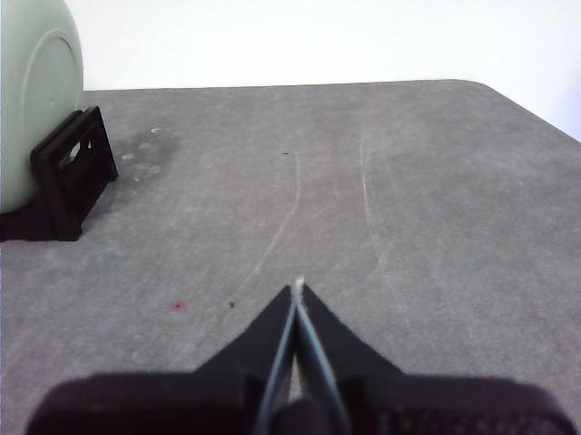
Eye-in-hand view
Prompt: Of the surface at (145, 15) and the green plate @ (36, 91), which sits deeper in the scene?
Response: My answer is the surface at (145, 15).

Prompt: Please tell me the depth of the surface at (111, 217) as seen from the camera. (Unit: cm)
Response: Estimated at 38.0 centimeters.

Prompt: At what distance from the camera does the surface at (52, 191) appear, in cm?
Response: 32.3 centimeters, roughly.

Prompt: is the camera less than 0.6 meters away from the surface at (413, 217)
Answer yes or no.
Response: yes

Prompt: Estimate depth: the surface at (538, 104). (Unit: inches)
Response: It's about 30.2 inches away.

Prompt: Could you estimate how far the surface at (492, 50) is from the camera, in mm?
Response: The surface at (492, 50) sits about 706 millimeters away.

